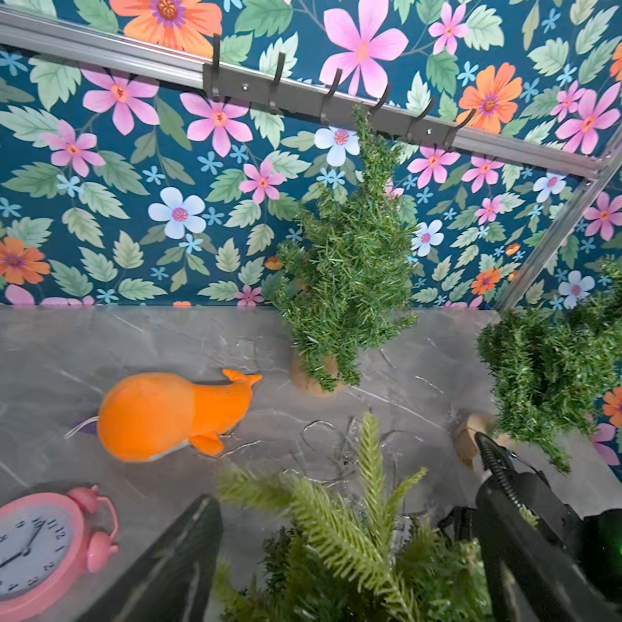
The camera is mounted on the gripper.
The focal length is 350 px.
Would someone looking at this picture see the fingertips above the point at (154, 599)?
Yep
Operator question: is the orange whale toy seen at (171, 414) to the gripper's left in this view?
Yep
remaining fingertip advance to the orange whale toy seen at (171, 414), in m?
0.285 metres
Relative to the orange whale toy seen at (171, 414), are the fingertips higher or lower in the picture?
Lower
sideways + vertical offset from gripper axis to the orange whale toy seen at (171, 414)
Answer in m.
0.238 metres left and 0.225 metres down
